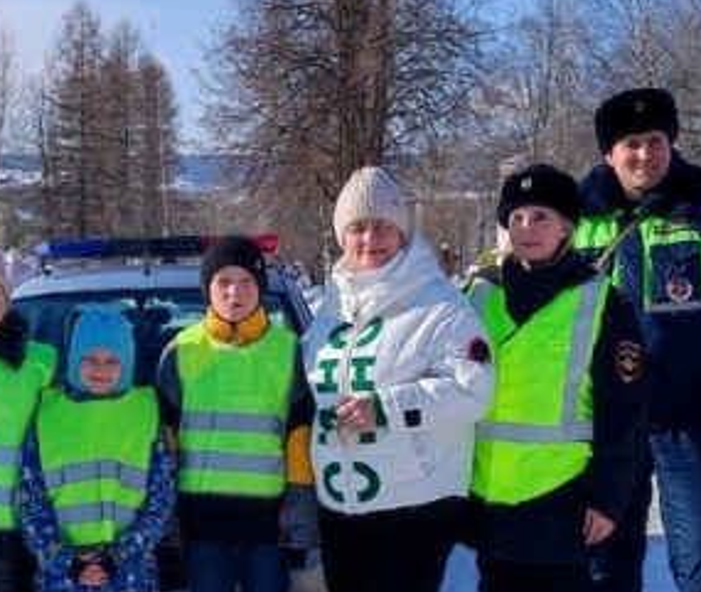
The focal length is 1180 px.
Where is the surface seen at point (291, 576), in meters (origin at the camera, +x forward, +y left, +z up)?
(4.08, 0.21, -0.96)

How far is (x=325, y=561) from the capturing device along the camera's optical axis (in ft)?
12.8

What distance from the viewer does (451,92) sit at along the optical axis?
24769mm

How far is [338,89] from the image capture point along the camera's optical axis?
24.1m

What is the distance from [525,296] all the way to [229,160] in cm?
2151

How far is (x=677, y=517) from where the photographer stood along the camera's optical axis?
4219mm

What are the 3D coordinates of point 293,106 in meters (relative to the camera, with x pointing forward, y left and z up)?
(24.08, 1.17, 3.90)

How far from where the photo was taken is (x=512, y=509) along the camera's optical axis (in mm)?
3799

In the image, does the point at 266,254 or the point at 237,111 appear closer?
the point at 266,254

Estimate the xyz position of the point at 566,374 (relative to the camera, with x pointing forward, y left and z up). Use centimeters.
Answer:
(374, -66, -24)

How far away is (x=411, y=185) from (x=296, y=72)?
3.66 metres

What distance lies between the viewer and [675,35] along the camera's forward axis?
4173cm

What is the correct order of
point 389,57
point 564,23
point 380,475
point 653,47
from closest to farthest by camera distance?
point 380,475 < point 389,57 < point 653,47 < point 564,23

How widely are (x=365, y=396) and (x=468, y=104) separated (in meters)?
22.3

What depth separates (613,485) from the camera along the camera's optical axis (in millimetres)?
3777

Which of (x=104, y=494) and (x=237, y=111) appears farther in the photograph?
(x=237, y=111)

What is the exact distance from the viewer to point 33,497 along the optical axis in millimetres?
3769

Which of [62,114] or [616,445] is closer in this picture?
[616,445]

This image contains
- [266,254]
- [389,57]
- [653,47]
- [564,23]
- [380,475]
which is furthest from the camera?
[564,23]

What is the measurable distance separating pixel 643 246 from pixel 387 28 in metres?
20.6

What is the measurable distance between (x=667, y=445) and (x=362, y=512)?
116 cm

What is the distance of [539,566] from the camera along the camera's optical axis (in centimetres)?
385

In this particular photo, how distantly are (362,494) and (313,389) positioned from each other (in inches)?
14.5
